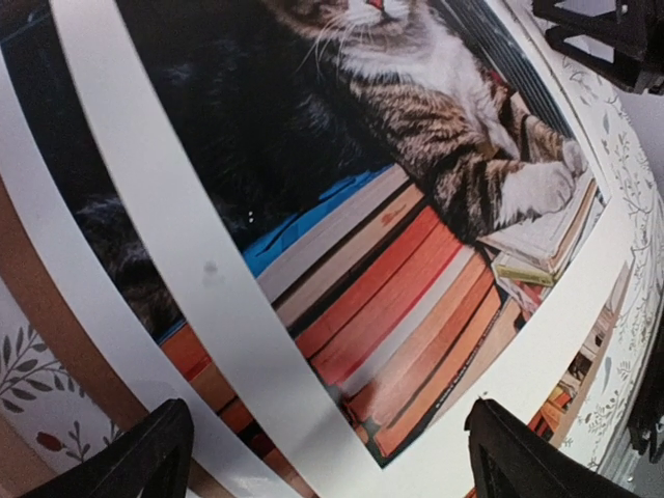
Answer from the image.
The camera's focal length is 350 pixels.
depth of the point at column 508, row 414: 7.8 centimeters
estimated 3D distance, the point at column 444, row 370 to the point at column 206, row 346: 9.2 centimeters
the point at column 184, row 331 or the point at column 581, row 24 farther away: the point at column 581, row 24
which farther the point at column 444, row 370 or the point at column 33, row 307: the point at column 444, row 370
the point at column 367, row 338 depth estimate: 12.2 centimeters
